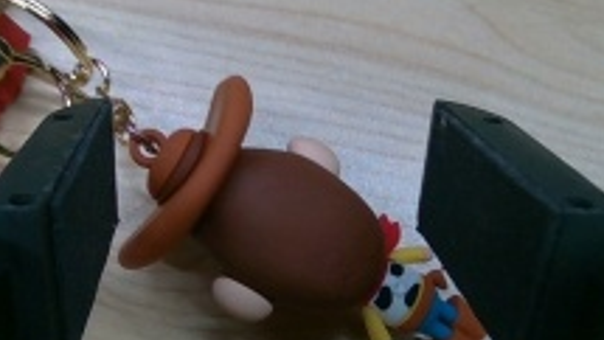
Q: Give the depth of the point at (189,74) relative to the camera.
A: Roughly 14.2 cm
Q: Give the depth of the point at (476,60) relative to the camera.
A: Roughly 15.3 cm
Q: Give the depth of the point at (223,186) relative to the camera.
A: Roughly 10.7 cm
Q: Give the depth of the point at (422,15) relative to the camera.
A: Roughly 15.6 cm
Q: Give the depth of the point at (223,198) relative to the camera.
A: Roughly 10.7 cm
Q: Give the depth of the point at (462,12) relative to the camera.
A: Roughly 15.7 cm
